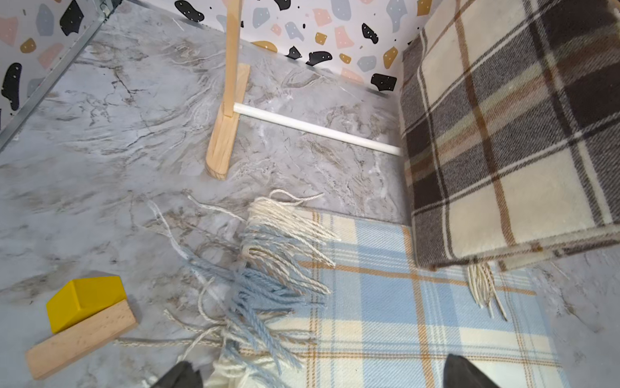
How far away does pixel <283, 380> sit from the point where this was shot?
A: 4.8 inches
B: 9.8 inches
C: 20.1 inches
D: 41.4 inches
B: 9.8 inches

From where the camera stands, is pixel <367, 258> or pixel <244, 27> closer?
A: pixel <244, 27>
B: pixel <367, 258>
B: pixel <367, 258>

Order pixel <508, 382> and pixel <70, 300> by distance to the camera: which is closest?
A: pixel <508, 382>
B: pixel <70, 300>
B: pixel <70, 300>

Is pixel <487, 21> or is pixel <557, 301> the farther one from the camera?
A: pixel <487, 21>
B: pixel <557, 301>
B: pixel <557, 301>

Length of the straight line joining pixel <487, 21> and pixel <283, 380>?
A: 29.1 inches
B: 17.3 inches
B: 17.3 inches

